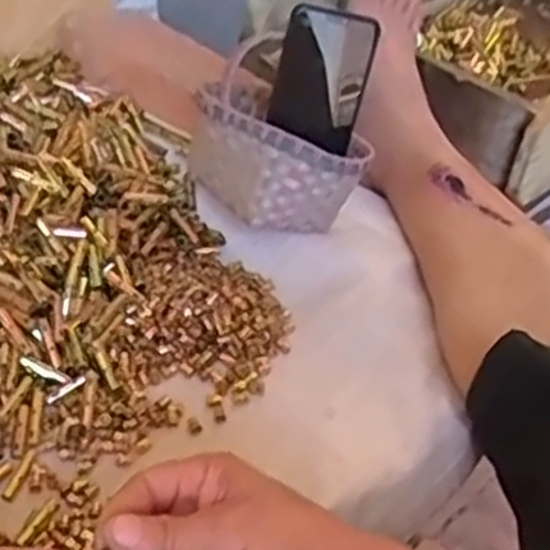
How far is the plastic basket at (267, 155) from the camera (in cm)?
67.4
